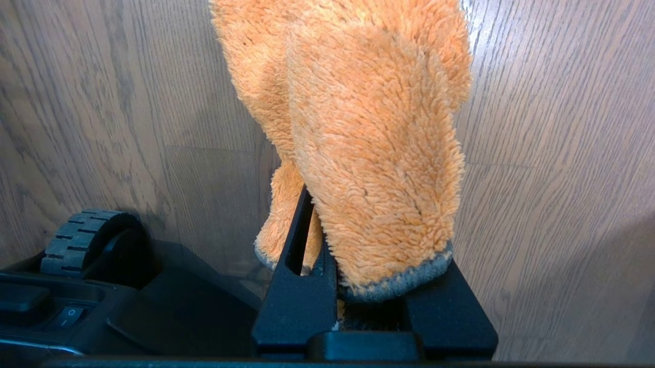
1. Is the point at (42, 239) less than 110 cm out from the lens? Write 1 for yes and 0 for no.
1
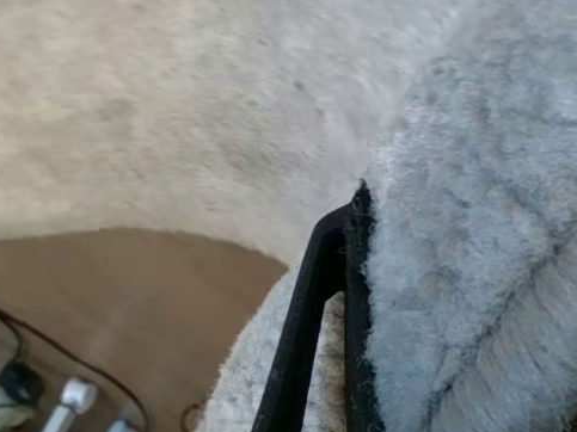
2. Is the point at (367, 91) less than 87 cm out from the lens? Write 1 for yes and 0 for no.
1
